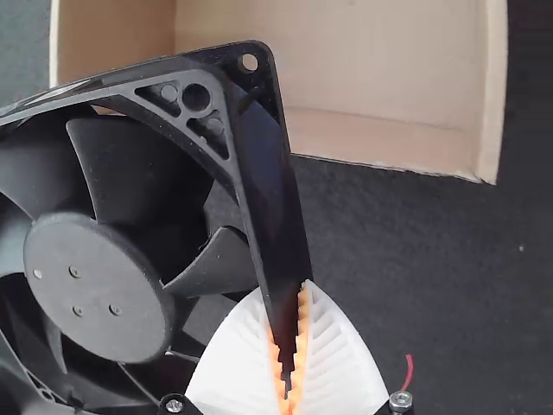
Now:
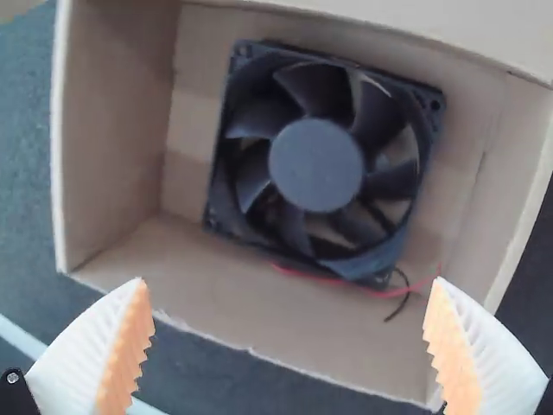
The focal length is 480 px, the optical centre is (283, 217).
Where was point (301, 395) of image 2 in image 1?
[352, 296]
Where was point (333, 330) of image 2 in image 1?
[358, 139]
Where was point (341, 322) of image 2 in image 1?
[368, 137]
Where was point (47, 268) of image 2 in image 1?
hidden
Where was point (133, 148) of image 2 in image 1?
[139, 15]
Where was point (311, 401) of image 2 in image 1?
[364, 303]
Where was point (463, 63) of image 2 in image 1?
out of view
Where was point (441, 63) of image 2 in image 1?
out of view
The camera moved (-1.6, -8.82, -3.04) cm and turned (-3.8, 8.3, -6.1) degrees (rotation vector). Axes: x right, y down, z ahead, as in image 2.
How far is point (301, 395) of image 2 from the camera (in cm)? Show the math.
Same point in image 1: (352, 296)
Lens distortion: too large to triangulate
Depth by eye ≈ 29.2 cm
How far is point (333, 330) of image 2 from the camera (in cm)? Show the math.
Same point in image 1: (358, 139)
Lens distortion: small
Corrected for the turn = (358, 139) rotated by (3.8, -8.3, 6.1) degrees = (298, 112)
Parallax in y = 112 - 330 = -218 px
Pixels from centre = 112 - 217 = -105 px
Depth = (focal length · move down - pixels from centre · move ahead) / parallax = (480 · (-8.82) - (-105) · (-3.04)) / (-218) = (-4233.6 - 319.2) / (-218) = -4552.8 / (-218) = 20.9 cm
